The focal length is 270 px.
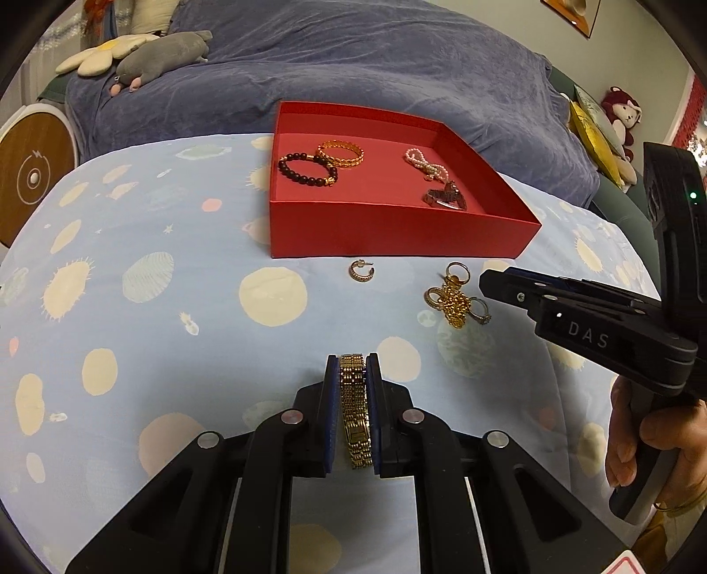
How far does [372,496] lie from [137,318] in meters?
0.18

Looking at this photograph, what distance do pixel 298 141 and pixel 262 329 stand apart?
0.26 meters

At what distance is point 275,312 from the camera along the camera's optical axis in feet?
0.54

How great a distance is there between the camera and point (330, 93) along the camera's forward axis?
0.62m

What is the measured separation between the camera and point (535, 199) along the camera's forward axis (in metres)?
0.36

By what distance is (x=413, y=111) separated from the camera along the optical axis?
66.4 cm

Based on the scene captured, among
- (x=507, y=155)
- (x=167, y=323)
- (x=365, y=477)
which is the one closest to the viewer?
(x=365, y=477)

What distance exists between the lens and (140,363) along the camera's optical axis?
0.411 feet

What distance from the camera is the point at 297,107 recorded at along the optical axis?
11.35 inches

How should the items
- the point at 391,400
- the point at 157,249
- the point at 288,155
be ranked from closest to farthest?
the point at 391,400, the point at 157,249, the point at 288,155

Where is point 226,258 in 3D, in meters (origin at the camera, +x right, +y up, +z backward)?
(-0.093, 0.028, -0.183)

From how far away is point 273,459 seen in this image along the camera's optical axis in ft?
0.19

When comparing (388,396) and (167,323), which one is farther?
(167,323)

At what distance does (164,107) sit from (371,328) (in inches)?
36.20

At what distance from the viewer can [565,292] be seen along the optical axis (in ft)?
0.35

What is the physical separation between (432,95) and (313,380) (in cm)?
91.7

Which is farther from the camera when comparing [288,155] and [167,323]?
[288,155]

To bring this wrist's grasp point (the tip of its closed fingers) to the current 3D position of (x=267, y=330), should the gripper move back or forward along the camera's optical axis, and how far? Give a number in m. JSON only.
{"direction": "forward", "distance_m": 0.027}

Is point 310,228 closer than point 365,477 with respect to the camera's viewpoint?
No

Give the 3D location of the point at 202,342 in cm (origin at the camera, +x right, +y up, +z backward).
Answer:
(-9.1, -2.7, -14.4)

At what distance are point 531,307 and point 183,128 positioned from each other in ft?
3.07

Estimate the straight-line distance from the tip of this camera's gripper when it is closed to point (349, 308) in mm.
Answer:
55

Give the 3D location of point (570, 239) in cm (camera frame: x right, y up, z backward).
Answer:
(32.3, 8.6, -31.1)

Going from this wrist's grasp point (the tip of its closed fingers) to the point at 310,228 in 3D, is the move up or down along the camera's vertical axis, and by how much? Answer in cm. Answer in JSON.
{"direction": "up", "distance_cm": 7.9}

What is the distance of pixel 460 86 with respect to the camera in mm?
832

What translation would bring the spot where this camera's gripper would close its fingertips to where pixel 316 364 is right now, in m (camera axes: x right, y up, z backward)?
(-0.022, -0.004, -0.021)

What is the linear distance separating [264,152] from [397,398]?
0.31 metres
